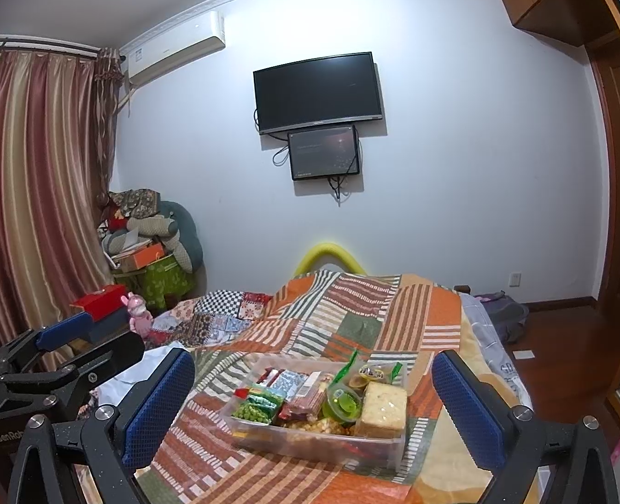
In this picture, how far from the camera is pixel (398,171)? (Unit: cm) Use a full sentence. From where the picture was taken, pixel (398,171) is about 155.8 centimeters away.
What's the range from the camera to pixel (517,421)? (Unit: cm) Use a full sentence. In this image, the depth of pixel (517,421) is roughly 5.8 centimeters.
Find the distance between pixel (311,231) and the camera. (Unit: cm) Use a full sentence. The range from the camera to pixel (311,231) is 176.2 centimeters.
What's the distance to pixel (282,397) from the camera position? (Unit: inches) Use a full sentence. Relative to the camera, pixel (282,397) sits at a depth of 14.2 inches.
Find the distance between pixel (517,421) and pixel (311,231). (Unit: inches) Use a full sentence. Going straight from pixel (517,421) to pixel (311,231) covers 67.5 inches.
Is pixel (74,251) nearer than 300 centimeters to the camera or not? Yep.
